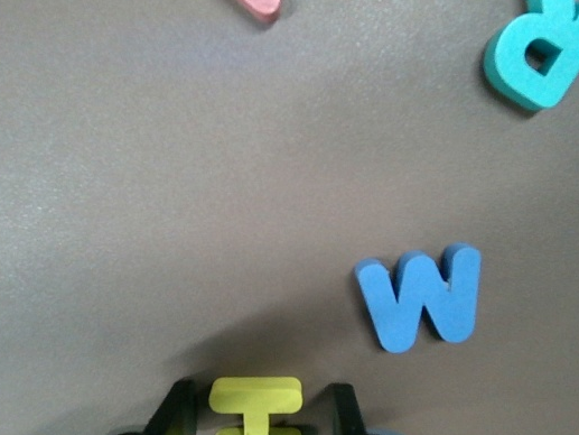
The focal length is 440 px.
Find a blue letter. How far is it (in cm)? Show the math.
Location: (448, 301)
Endpoints: (367, 308), (477, 289)
Span in pixels = sqrt((477 - 367)^2 + (308 - 289)^2) = 112 px
True span: about 3.6 cm
Distance = focal length * true span / span in pixels = 440 * 3.6 / 112 = 14.1 cm
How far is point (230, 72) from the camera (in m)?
0.128
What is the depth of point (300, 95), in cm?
13.0
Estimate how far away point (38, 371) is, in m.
0.149
